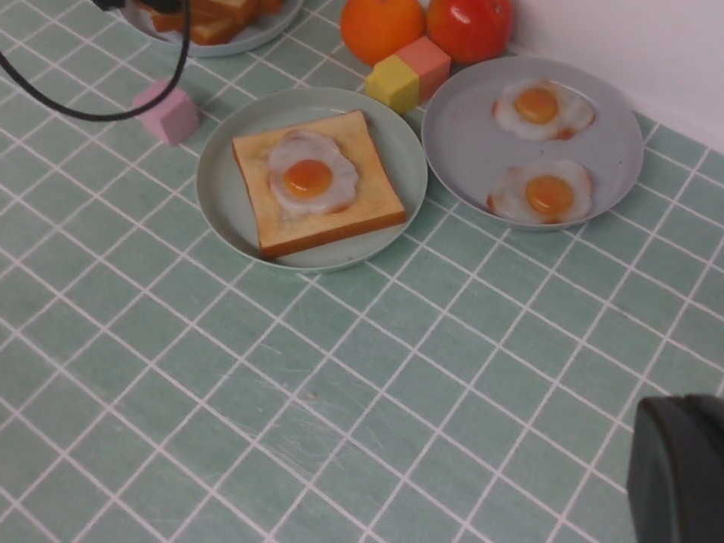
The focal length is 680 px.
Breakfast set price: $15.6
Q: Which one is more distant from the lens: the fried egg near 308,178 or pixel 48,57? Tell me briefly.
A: pixel 48,57
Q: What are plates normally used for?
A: They are normally used for holding and serving food.
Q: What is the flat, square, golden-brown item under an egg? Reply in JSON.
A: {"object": "slice of toast"}
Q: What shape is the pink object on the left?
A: A cube
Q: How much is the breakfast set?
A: $15.6
